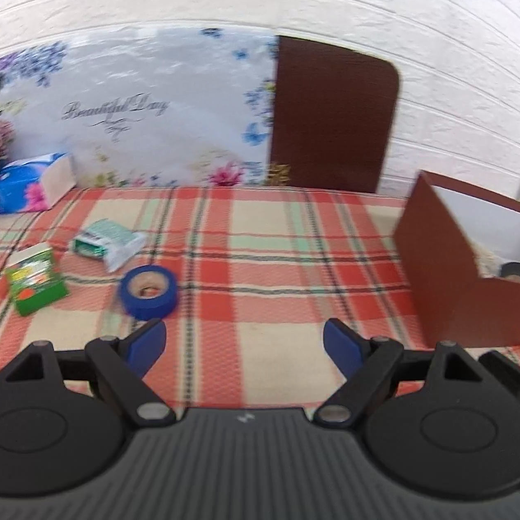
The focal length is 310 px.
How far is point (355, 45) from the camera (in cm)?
37.5
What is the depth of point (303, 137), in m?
0.445
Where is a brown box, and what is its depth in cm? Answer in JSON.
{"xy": [465, 307], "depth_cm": 20.8}
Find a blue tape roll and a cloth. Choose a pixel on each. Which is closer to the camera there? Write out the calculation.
Blue tape roll: at (161, 305), depth ≈ 25.4 cm
Cloth: at (264, 264), depth ≈ 33.1 cm
Compare the depths: 25.4 < 33.1
Answer: blue tape roll
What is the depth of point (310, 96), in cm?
40.7
